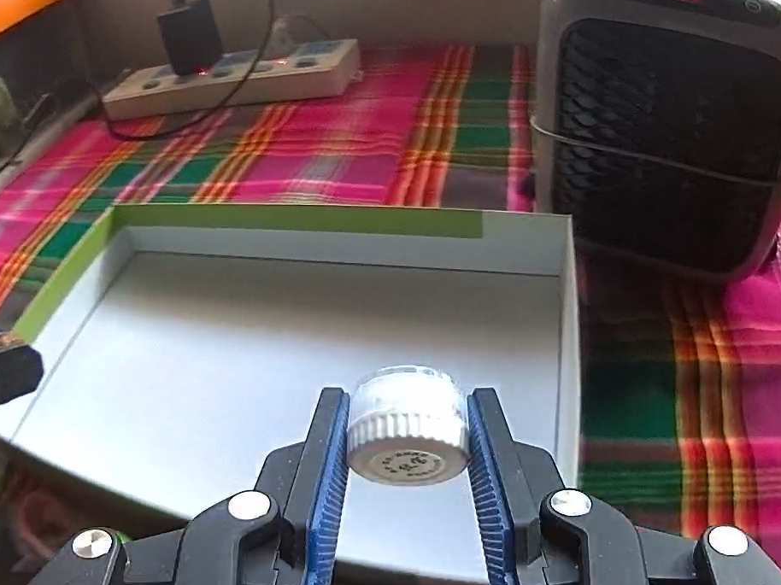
Judged by actual dimensions rather than image size, the smaller of the small white-capped jar and the small black heater is the small white-capped jar.
Sliding the small black heater over to the small white-capped jar would move it in the image in this vertical direction: down.
In this photo, the way the small white-capped jar must go, left or right, to reach the small black heater is right.
